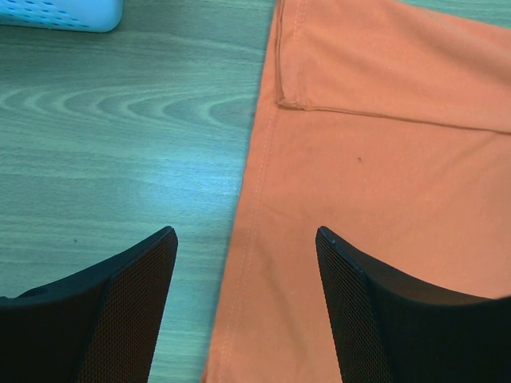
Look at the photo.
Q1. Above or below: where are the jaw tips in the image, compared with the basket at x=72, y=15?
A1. Below

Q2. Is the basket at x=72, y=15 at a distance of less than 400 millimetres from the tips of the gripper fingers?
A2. Yes

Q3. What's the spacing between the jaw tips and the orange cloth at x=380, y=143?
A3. roughly 156 millimetres

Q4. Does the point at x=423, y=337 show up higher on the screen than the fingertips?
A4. No

